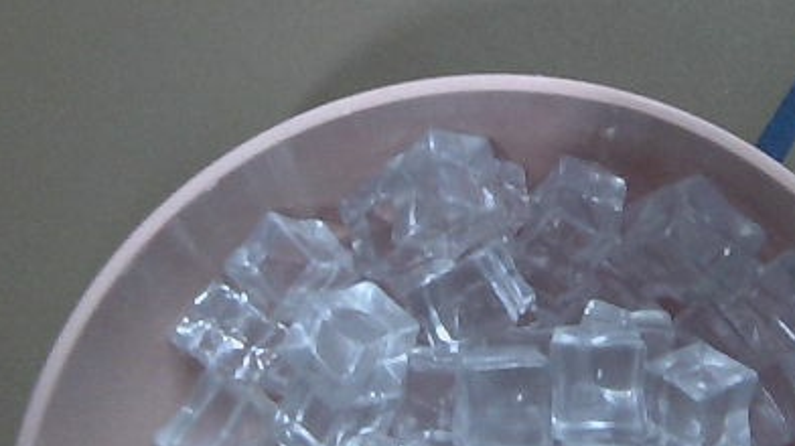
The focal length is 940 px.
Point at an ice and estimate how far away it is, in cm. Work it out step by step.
Location: (597, 359)
Endpoints: (597, 325), (597, 438)
Apparent size = 438 - 325 = 113 px
Real size ≈ 2.7 cm
Depth = focal length * real size / apparent size = 940 * 2.7 / 113 = 22.5 cm
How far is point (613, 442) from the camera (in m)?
0.227
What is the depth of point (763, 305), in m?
0.224
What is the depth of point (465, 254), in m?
0.235
